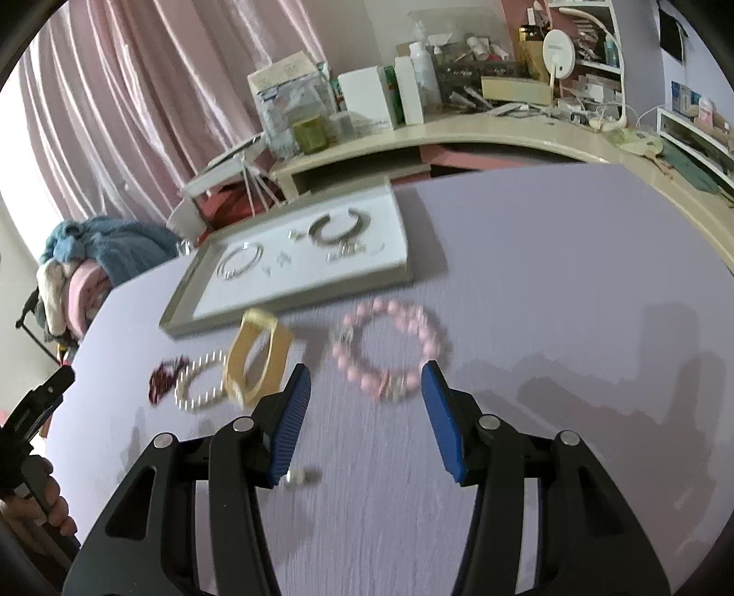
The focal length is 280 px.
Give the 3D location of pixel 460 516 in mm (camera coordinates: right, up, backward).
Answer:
(52, -121, -115)

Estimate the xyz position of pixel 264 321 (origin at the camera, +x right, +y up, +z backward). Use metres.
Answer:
(-0.080, -0.018, -0.211)

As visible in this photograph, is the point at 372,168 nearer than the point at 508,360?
No

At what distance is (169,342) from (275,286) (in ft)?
0.542

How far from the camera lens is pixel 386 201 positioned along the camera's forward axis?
35.1cm

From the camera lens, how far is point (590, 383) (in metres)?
0.138

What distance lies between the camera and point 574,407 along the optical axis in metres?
0.133

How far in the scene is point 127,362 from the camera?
296 mm

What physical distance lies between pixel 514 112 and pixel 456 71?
0.249m

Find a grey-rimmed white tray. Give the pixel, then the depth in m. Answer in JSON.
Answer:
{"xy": [184, 303], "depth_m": 0.321}

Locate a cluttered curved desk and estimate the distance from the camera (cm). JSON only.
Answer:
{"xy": [459, 133], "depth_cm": 54.1}

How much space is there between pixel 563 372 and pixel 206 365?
1.005ft

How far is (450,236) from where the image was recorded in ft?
0.896

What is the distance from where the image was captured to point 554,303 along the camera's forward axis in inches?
7.38

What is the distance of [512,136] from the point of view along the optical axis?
0.473m

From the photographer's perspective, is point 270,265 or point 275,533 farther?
point 270,265

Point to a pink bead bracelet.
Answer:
[388,349]

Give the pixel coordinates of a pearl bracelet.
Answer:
[200, 383]

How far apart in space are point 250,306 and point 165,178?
1.083 metres

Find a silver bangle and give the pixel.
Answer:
(240, 262)

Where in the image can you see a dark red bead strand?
(165, 374)

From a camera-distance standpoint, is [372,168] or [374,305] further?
[372,168]

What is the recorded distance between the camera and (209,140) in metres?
0.855
